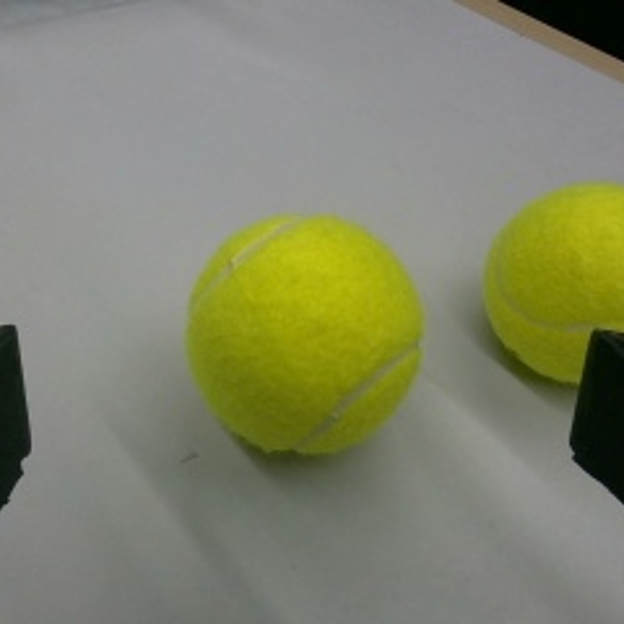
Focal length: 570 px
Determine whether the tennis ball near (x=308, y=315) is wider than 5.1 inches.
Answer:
no
